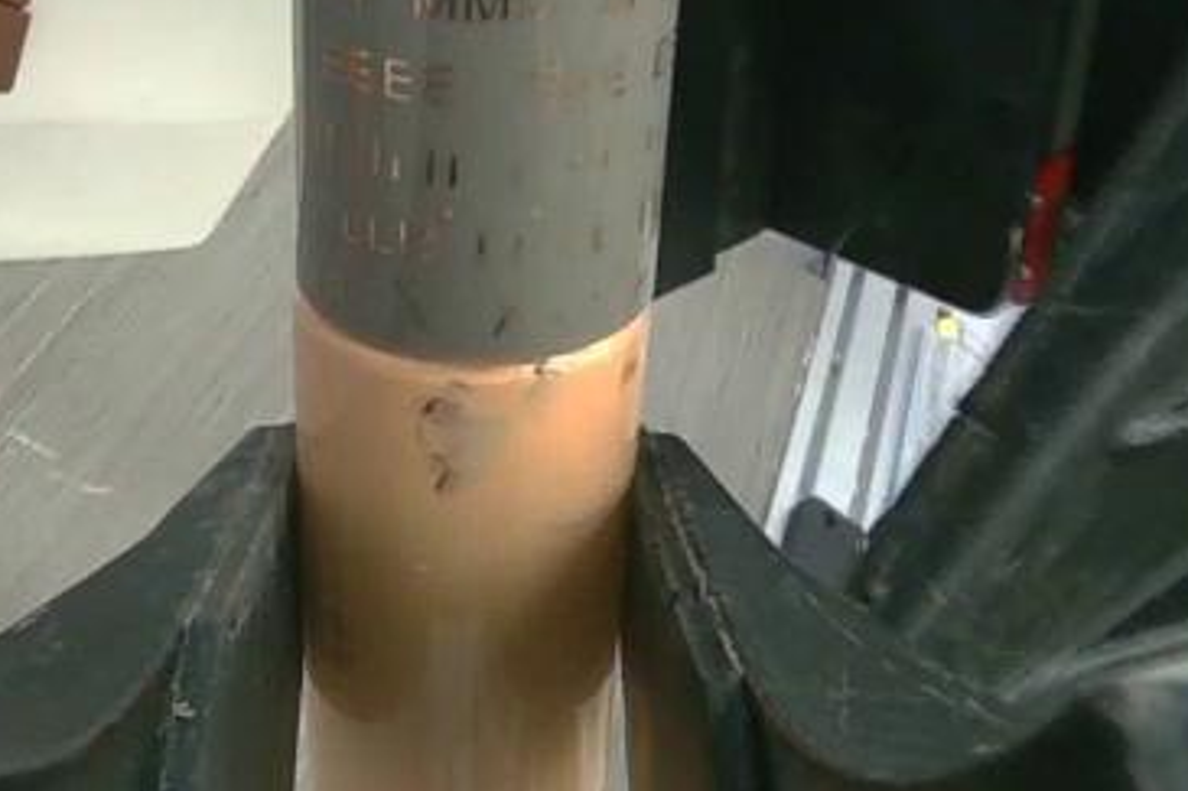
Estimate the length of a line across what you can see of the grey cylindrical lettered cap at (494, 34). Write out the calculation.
Physical size ≈ 2.8 cm
Endpoints: (297, 34), (672, 34)
Size in pixels = 672 - 297 = 375 px
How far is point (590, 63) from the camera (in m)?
0.102
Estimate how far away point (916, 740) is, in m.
0.040
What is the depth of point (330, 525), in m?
0.123
